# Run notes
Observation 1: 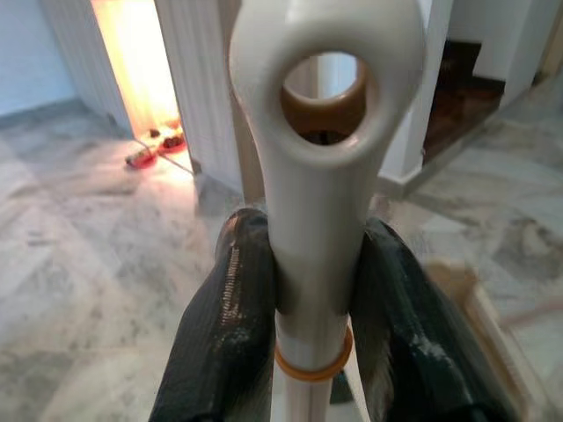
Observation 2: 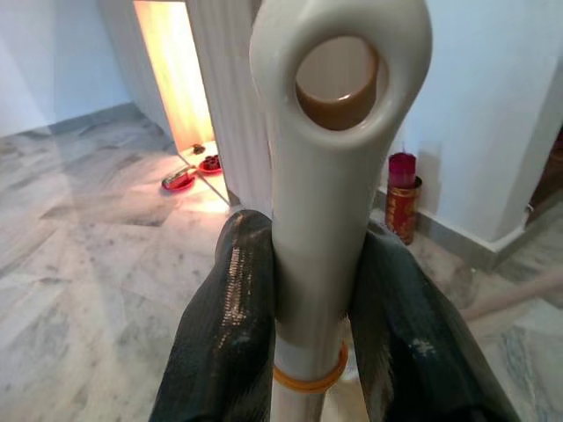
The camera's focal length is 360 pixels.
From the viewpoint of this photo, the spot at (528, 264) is 41 inches away.
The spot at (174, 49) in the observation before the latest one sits 50 inches from the camera.
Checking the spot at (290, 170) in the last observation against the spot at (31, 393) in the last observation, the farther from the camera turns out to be the spot at (31, 393) in the last observation.
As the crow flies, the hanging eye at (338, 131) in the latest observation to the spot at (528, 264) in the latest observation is 47 inches.
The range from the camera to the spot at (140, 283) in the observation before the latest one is 43 inches.
